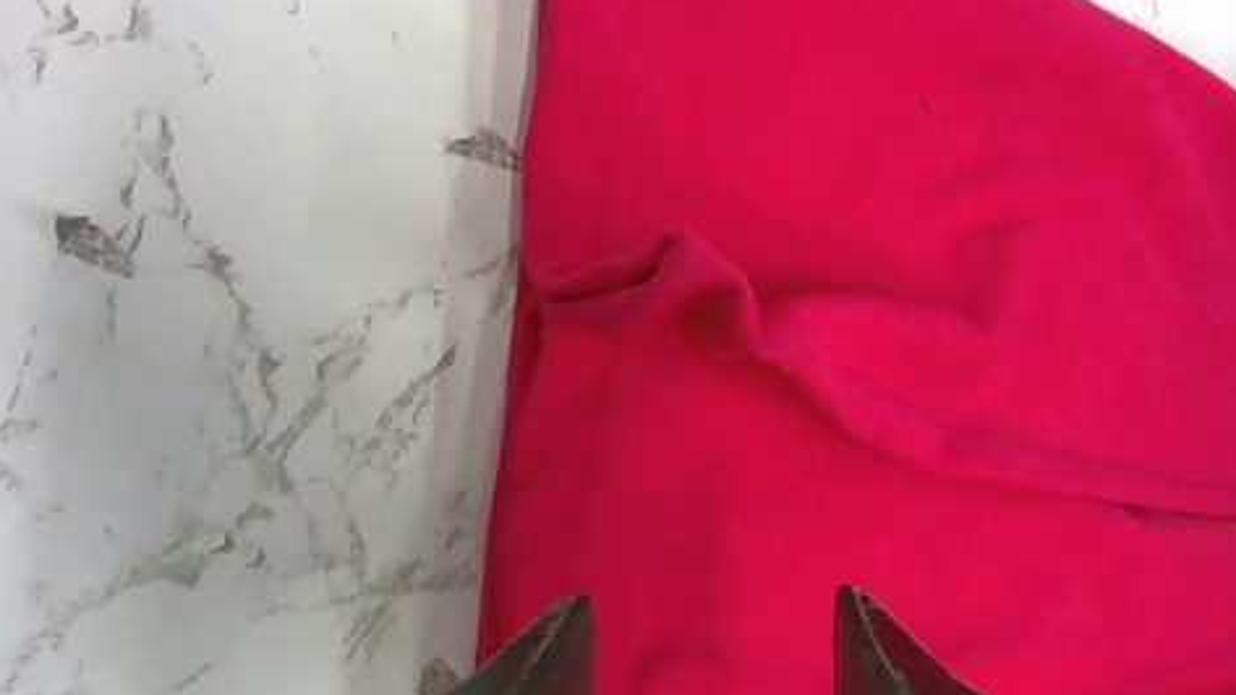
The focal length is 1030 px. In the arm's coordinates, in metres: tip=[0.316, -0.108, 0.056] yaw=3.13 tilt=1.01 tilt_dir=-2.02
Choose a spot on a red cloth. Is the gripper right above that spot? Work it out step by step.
Red cloth: pixel (968, 335)
Going straight down, the gripper lands at: (574, 598)
Gap right in the picture ~ 0.098 m
Gap up in the picture ~ 0.055 m
Picture right, in the arm's axes = (cos(yaw), sin(yaw)) = (cos(3.13), sin(3.13)) = (-1.000, 0.012)
Picture up, in the arm's axes = (-sin(yaw), cos(yaw)) = (-0.012, -1.000)
Move = gap right * picture right + gap up * picture up = 0.098 * (-1.000, 0.012) + 0.055 * (-0.012, -1.000) = (-0.099, -0.054) m
New position = tip + move = (0.316, -0.108) + (-0.099, -0.054) = (0.217, -0.162) m
Distance to move = sqrt((-0.099)**2 + (-0.054)**2) = 0.113 m
Lined up (within 0.02 m)? 0.113 >= 0.02, so no
